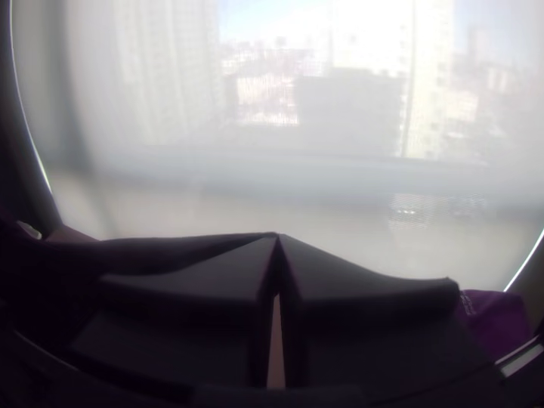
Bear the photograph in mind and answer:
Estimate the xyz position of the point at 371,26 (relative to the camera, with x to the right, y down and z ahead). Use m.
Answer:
(0.151, -0.265, 0.304)

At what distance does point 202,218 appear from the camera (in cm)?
63.8

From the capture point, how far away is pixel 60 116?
24.30 inches

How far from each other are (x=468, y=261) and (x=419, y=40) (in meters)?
0.528

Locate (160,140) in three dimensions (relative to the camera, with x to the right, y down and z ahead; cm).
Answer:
(-25.5, -14.0, 54.0)

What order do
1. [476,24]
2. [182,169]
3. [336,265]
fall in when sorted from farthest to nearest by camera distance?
1. [182,169]
2. [476,24]
3. [336,265]

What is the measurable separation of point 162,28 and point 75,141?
0.521 m

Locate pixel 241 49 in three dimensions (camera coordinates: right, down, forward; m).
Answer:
(-0.054, -0.259, 0.381)

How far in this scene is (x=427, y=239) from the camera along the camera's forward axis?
0.501 metres

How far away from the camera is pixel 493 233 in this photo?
44.4cm

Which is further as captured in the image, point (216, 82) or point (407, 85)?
point (216, 82)

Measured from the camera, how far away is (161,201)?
2.136 ft

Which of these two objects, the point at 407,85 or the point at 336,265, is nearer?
the point at 336,265

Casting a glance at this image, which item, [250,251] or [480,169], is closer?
[250,251]

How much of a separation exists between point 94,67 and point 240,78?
42.6 cm

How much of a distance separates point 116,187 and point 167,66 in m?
0.431

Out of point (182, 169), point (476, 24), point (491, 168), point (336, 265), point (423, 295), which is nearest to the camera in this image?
point (423, 295)

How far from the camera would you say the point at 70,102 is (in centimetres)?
57.1

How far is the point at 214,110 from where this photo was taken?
0.464m

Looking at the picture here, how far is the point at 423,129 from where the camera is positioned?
0.377 meters

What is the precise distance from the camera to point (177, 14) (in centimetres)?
36.5

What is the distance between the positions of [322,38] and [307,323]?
0.412 m
